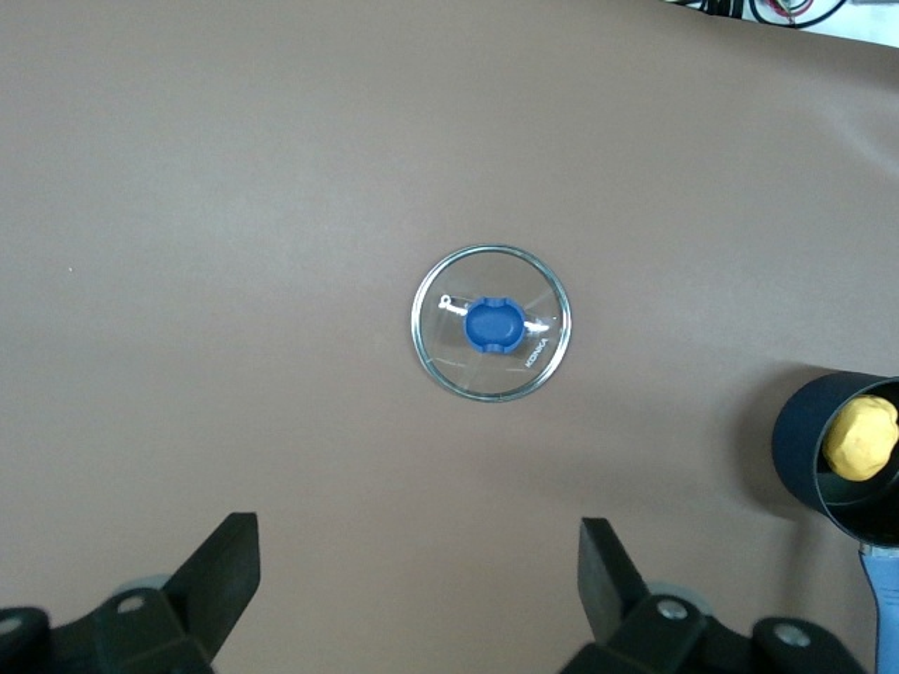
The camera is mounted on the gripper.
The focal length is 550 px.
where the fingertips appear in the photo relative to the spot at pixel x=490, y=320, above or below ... Below
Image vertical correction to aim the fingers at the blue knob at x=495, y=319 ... Up
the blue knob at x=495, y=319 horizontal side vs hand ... Right
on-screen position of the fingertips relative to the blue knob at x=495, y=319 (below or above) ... Below
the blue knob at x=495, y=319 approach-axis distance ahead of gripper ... 38.8 cm
